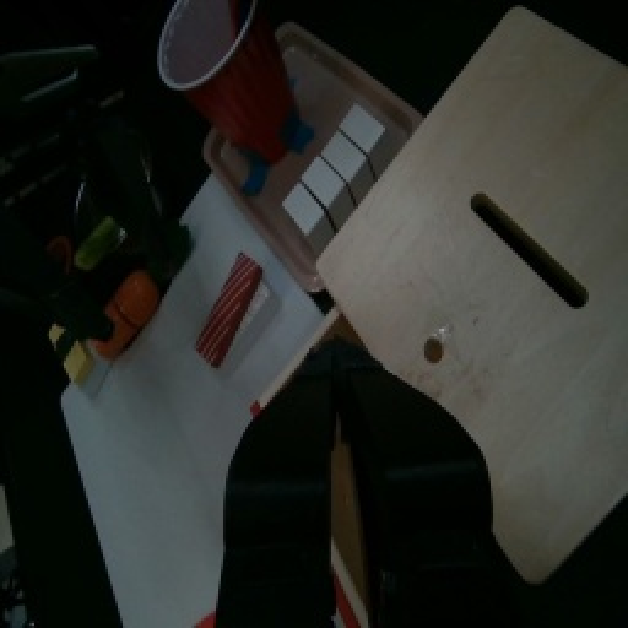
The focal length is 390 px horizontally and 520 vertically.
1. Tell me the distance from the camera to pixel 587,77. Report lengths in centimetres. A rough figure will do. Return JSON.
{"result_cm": 16}
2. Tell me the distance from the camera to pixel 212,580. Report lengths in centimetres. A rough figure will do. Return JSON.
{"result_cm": 30}
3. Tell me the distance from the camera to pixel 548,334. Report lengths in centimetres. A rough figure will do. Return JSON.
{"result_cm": 15}
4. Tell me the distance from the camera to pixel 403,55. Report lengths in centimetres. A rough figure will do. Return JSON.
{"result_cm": 34}
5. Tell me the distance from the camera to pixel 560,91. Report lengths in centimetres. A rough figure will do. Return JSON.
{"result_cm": 17}
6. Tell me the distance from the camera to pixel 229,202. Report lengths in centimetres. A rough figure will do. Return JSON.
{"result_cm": 39}
